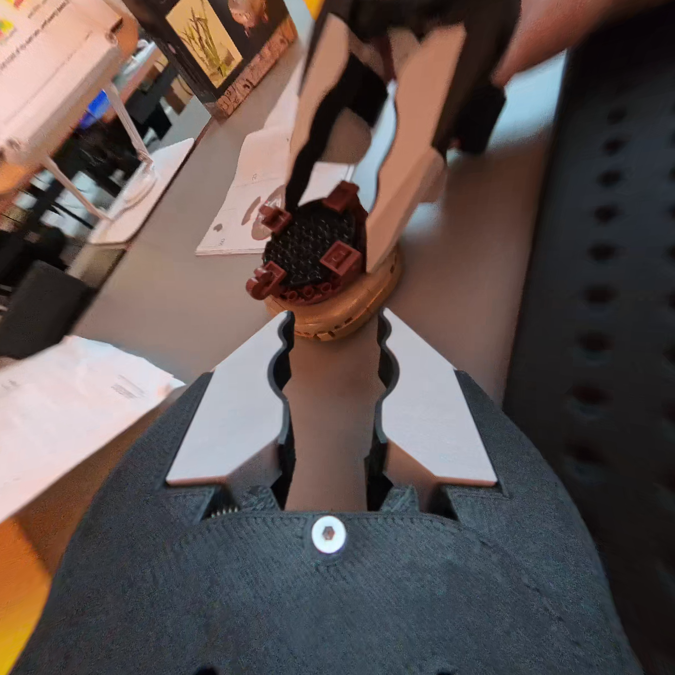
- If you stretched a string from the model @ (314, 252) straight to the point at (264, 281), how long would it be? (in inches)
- around 1.4 in
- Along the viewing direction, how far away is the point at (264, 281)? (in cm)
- around 16.8 cm
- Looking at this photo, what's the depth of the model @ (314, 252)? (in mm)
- around 169 mm
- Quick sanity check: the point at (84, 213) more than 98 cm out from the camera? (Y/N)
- Y
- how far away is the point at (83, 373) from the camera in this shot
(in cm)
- around 22.1 cm
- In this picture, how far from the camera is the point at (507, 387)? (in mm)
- around 127 mm
